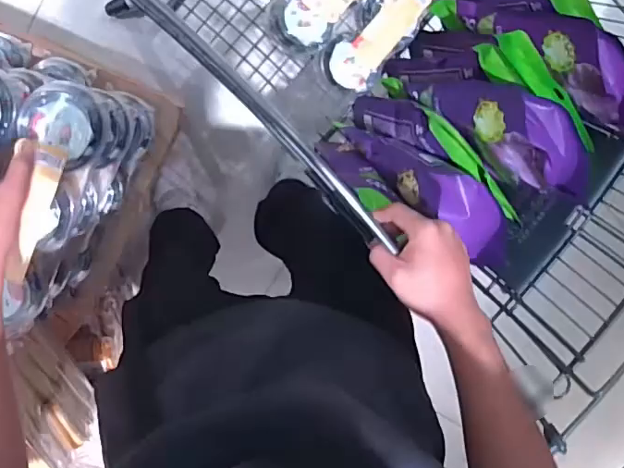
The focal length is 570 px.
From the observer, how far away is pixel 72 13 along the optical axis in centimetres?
112.6

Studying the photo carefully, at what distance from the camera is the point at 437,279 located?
496mm

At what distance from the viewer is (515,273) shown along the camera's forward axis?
698 mm

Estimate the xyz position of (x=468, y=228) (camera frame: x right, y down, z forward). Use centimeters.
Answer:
(18.1, -1.0, 63.3)

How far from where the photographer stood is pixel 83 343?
839 mm

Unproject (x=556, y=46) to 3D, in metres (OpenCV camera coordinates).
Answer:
(0.312, -0.224, 0.619)

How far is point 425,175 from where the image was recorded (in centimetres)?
63.3

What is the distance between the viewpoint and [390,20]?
2.477 ft

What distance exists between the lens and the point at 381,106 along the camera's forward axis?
77.7cm

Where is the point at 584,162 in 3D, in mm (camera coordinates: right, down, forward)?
(339, -91, 632)

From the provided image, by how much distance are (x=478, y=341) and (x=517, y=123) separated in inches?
9.57

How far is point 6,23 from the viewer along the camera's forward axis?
1060 millimetres

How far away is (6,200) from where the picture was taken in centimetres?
39.9
